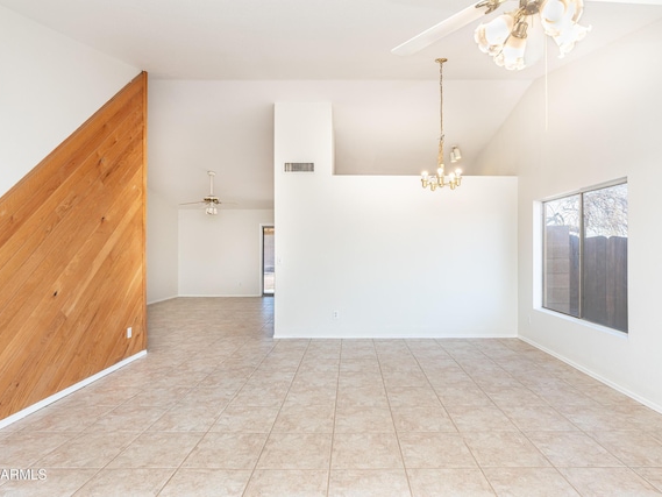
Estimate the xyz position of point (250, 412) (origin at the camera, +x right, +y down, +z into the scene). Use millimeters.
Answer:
(-692, 1416, 3107)

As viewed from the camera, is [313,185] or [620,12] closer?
[620,12]

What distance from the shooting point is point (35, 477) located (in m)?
2.24

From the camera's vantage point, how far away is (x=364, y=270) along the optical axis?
562 cm

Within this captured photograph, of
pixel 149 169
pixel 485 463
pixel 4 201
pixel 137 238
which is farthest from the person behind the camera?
pixel 149 169

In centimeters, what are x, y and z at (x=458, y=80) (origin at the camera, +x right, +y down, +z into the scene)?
(182, -238, 506)

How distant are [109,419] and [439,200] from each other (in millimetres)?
4889

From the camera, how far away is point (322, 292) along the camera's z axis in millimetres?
5620

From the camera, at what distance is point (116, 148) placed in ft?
13.6

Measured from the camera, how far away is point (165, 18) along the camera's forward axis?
3448 mm

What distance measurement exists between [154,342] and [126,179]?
2.55 meters

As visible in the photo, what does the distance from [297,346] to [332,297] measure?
927 mm

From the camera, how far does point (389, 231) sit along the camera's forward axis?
18.4 ft

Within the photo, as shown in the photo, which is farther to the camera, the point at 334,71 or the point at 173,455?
the point at 334,71

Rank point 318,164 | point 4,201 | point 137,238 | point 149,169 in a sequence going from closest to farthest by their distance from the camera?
point 4,201, point 137,238, point 318,164, point 149,169

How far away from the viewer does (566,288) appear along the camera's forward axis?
454 cm

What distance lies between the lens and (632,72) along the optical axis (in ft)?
10.9

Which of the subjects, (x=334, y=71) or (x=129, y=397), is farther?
(x=334, y=71)

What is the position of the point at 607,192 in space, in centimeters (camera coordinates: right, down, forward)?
(296, -60, 378)

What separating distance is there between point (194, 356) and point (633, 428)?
15.1 ft

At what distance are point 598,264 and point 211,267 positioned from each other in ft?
31.6

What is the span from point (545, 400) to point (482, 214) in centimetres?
303

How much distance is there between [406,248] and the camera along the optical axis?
5.61m
